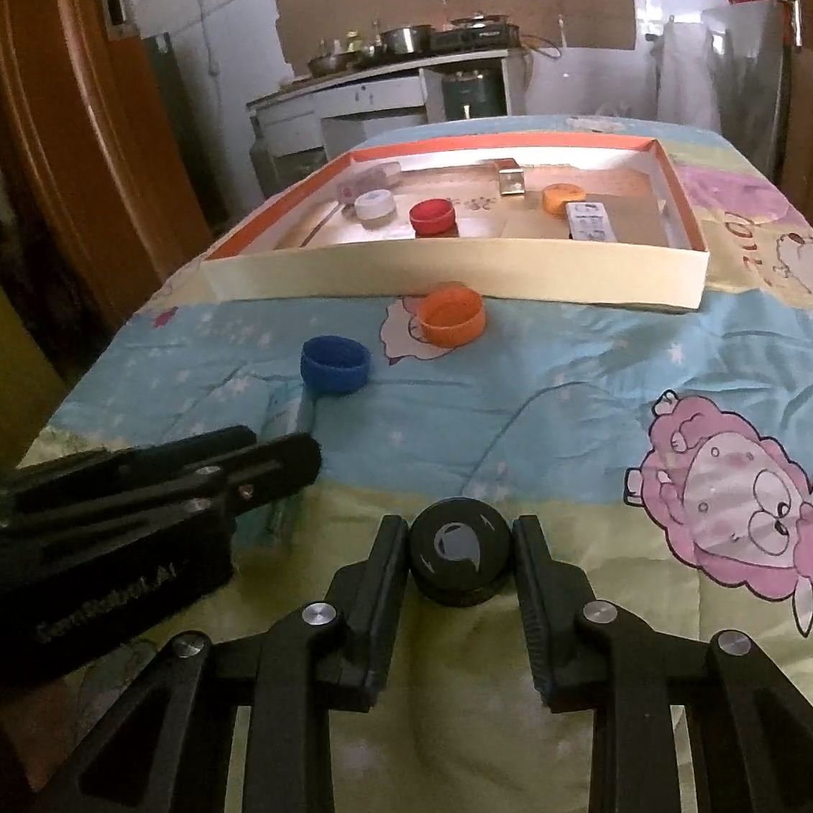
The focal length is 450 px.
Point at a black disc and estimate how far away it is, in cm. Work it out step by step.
Position in the image: (457, 543)
Opposite edges: (457, 498), (463, 606)
Size in pixels = √((463 − 457)² + (606 − 498)²) = 108 px
Actual size ≈ 3.0 cm
Depth = focal length × actual size / size in pixels = 450 × 3.0 / 108 = 12.5 cm
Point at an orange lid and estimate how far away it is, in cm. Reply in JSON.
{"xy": [453, 315], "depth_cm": 19.8}
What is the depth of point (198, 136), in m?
2.006
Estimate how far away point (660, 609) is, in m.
0.106
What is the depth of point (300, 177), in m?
1.841
